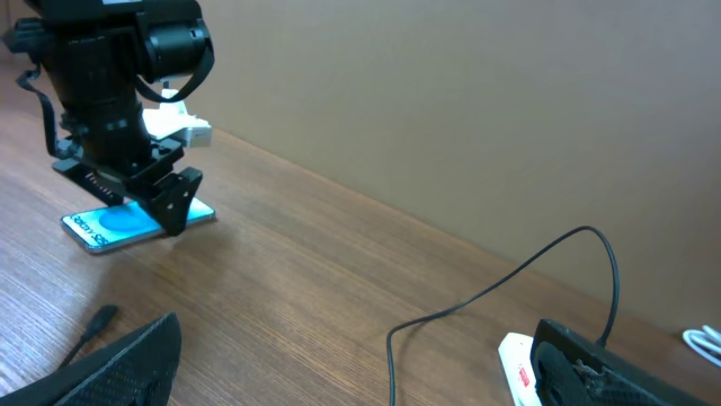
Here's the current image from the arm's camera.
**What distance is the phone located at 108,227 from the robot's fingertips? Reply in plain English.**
Measured at the fingertips, my distance to the phone located at 108,227 is 0.380 meters.

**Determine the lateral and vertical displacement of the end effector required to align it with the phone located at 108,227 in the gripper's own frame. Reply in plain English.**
Aligning the claw with the phone located at 108,227 in the end effector's frame takes 0.258 meters left and 0.108 meters down.

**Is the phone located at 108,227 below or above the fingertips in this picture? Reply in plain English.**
In the picture, the phone located at 108,227 is above the fingertips.

